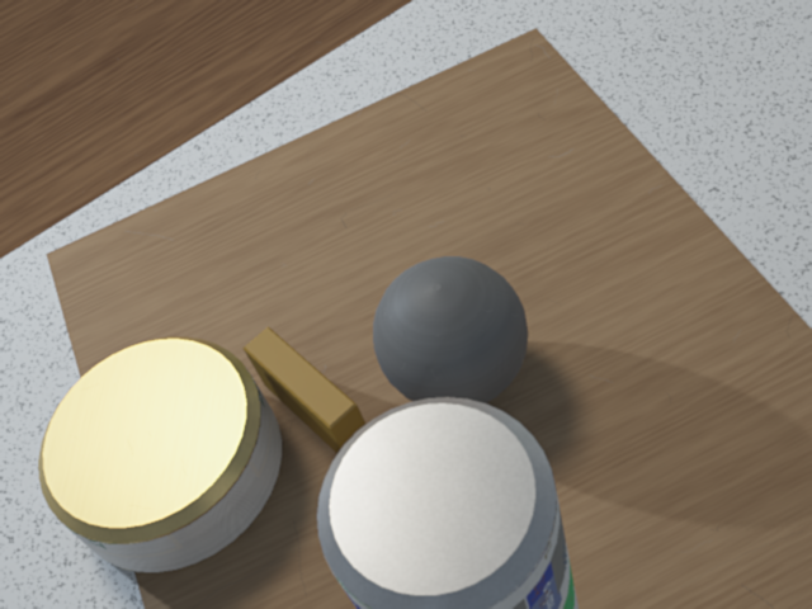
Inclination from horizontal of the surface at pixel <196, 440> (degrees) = 0
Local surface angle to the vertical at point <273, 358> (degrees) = 90
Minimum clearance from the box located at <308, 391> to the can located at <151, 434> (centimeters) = 0.4
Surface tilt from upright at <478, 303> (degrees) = 56
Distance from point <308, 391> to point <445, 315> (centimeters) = 6.1
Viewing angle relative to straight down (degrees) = 38
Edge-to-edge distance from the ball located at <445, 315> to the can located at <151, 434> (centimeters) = 4.5
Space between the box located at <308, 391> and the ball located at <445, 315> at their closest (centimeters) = 1.5
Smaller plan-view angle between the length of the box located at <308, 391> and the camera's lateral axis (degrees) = 47
